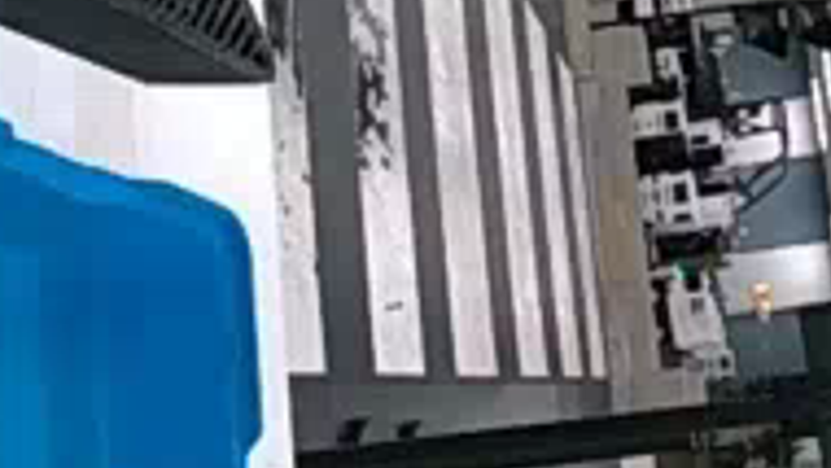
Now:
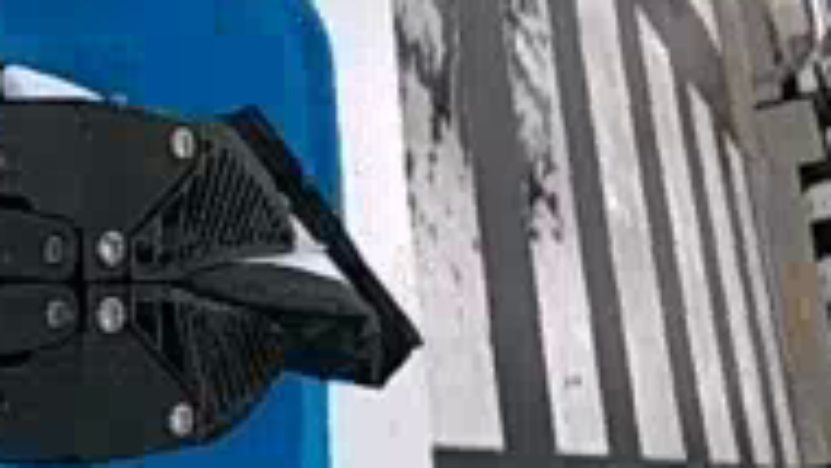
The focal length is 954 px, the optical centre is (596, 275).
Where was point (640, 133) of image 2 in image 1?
[473, 53]
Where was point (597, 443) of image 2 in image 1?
[414, 364]
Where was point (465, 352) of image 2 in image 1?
[291, 278]
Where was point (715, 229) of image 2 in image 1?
[541, 149]
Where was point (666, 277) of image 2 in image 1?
[491, 200]
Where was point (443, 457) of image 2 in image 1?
hidden
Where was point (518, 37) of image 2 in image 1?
out of view
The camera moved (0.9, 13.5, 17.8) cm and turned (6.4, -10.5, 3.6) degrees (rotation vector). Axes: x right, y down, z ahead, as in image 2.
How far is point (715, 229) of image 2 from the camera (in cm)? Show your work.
Match in image 1: (541, 149)
Lens distortion: small
Corrected for the turn = (541, 149) rotated by (-6.4, 10.5, -3.6) degrees = (712, 254)
Disparity in y = 254 − 229 = 25 px
Pixels from centre = 254 − 275 = -21 px
Depth = (focal length × move down − pixels from centre × move ahead) ÷ disparity = (954 × 13.5 − (-21) × 17.8) ÷ 25 = (12879 − (-373.8)) ÷ 25 = 13252.8 ÷ 25 = 530.1 cm
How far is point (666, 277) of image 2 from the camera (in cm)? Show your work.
Match in image 1: (491, 200)
Lens distortion: small
Corrected for the turn = (491, 200) rotated by (-6.4, 10.5, -3.6) degrees = (665, 308)
Disparity in y = 308 − 277 = 31 px
Pixels from centre = 308 − 275 = 33 px
Depth = (focal length × move down − pixels from centre × move ahead) ÷ disparity = (954 × 13.5 − 33 × 17.8) ÷ 31 = (12879 − 587.4) ÷ 31 = 12291.6 ÷ 31 = 396.5 cm
